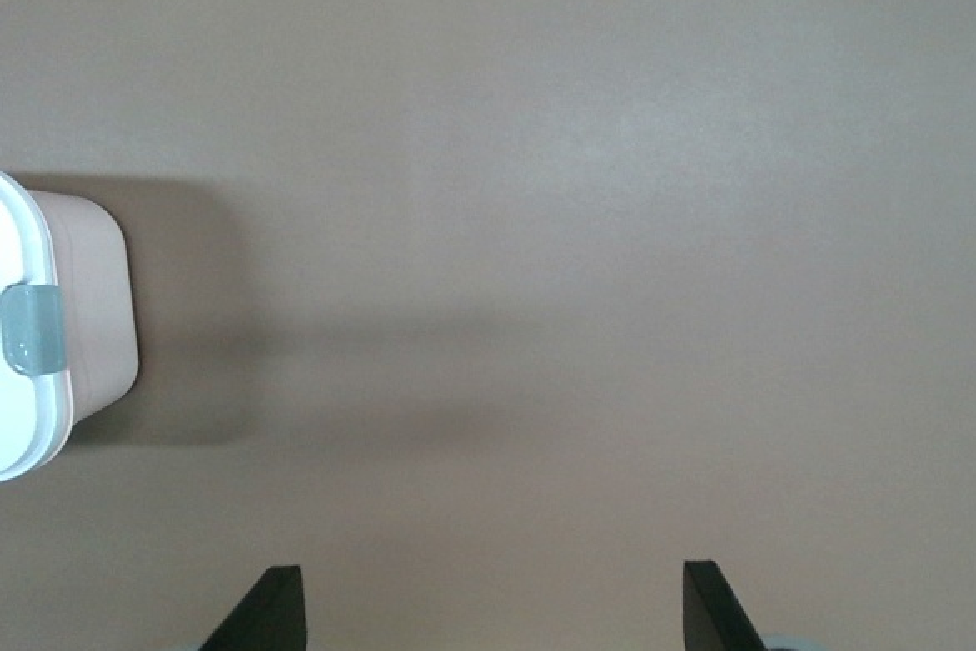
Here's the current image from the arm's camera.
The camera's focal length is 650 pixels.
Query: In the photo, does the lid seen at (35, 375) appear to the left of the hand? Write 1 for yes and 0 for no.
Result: 1
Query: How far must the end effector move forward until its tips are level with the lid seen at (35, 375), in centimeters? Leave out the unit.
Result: 25.9
